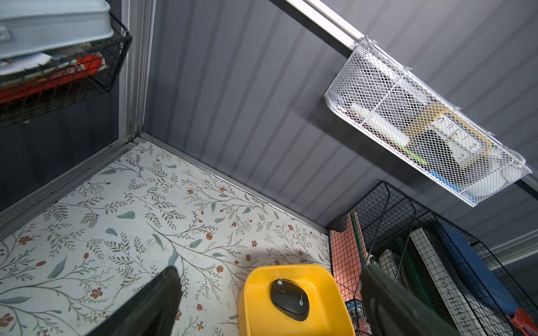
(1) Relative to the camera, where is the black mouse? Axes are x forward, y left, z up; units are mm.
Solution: (409, -46, -270)
